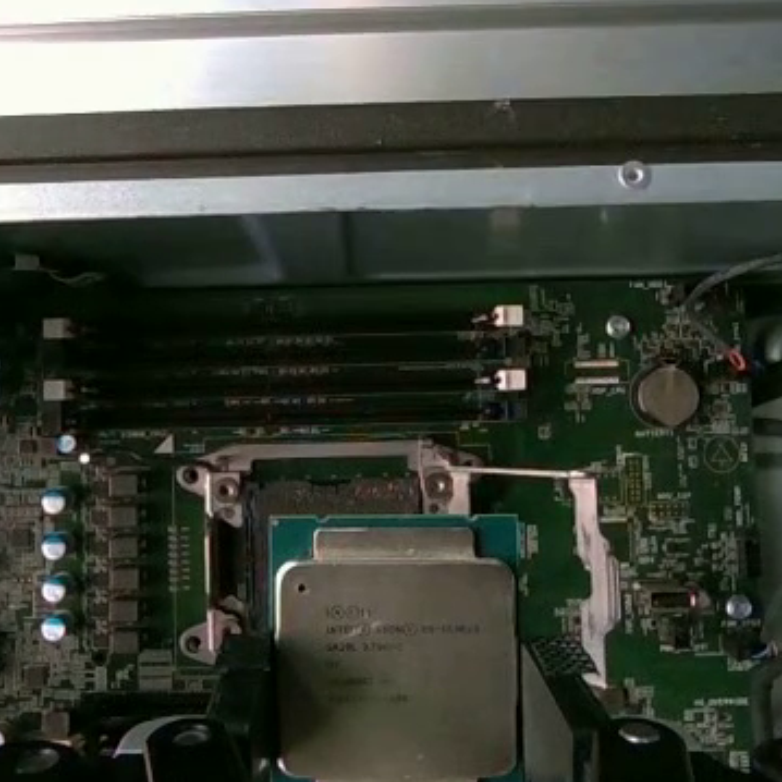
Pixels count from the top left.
Query: The coin battery — how wide is it in reality? (Unit: mm)
Result: Looks like 22 millimetres.
Query: Farther one, the coin battery or the cpu?
Result: The coin battery, by depth.
